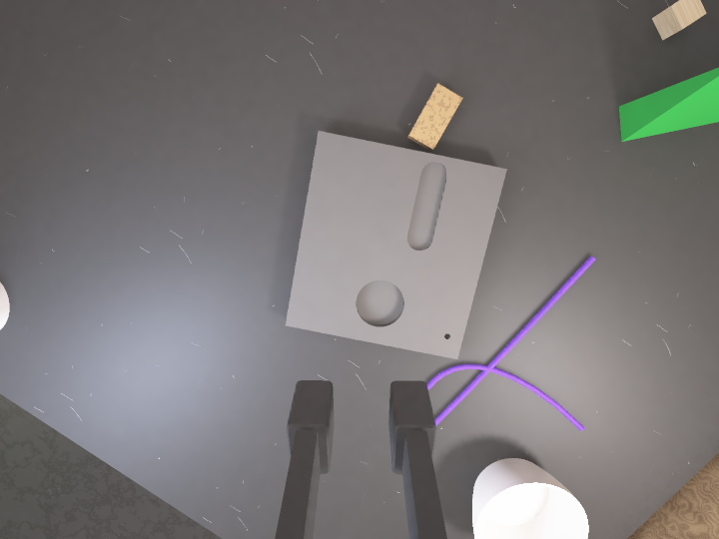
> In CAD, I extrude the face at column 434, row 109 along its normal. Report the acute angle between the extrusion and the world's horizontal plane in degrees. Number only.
90
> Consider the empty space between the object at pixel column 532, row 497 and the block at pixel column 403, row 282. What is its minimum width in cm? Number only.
14.0
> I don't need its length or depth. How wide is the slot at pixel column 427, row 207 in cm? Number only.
2.7
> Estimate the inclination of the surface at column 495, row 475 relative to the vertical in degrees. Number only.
15
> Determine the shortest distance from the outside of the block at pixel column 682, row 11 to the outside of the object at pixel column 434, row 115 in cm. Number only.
19.9
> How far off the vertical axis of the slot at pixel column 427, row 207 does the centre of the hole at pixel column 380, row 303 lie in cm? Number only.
11.2
